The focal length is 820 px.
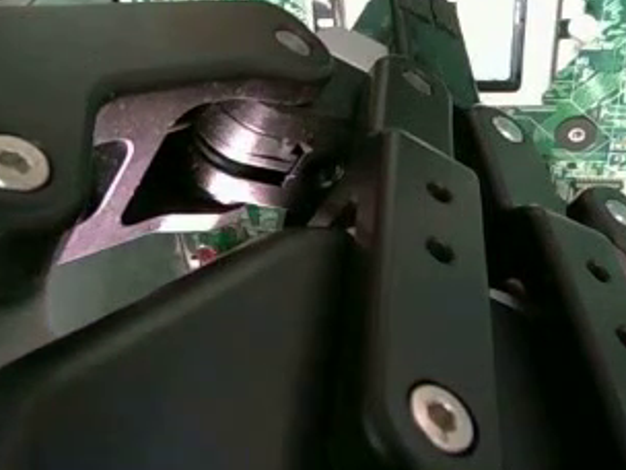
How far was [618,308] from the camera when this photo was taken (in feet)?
0.31

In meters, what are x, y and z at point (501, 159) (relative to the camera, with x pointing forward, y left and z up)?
(0.125, -0.029, 0.012)

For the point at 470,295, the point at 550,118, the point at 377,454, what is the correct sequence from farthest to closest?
the point at 550,118 > the point at 470,295 > the point at 377,454

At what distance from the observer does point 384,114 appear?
4.55 inches

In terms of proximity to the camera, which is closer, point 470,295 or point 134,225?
point 470,295

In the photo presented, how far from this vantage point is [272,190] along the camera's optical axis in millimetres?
121

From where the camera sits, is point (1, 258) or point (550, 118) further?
point (550, 118)

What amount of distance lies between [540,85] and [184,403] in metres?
0.18

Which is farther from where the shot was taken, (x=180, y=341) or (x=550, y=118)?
(x=550, y=118)

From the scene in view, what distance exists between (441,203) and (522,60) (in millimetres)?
136

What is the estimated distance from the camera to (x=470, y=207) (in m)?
0.10

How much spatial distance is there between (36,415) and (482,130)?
0.09 meters

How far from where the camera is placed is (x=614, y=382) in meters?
0.08

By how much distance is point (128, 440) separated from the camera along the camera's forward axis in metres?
0.06

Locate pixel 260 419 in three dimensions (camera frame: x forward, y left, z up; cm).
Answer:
(7.1, 0.4, -1.6)

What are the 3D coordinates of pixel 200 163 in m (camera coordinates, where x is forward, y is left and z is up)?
(0.119, 0.016, 0.010)

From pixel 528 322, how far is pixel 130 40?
0.194ft

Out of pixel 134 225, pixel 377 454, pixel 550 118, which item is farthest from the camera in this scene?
pixel 550 118

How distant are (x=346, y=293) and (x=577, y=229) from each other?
39mm

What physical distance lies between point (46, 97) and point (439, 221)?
0.04 metres

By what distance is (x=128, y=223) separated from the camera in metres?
0.11

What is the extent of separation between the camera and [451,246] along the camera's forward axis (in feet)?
0.30

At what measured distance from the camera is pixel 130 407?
2.59 inches
